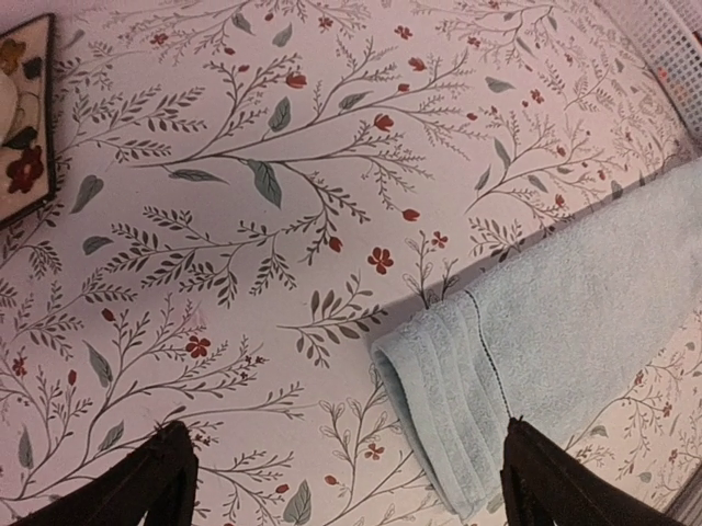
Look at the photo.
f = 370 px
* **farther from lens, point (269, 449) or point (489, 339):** point (489, 339)
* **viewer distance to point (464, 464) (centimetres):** 22.1
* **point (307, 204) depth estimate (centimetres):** 24.2
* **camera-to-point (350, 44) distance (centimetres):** 27.9
